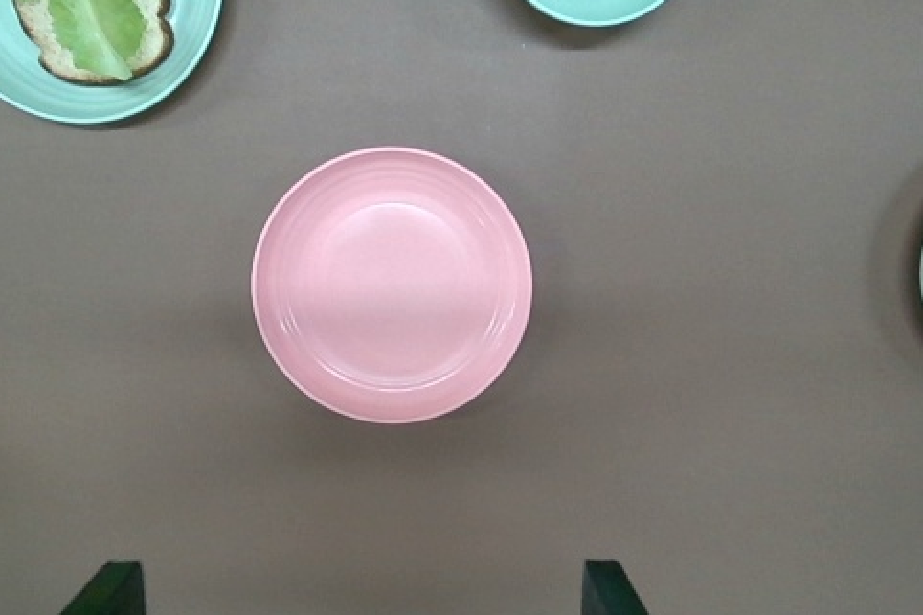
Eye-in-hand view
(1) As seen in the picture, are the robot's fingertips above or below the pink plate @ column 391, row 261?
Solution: below
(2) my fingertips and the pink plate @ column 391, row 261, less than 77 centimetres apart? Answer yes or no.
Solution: yes
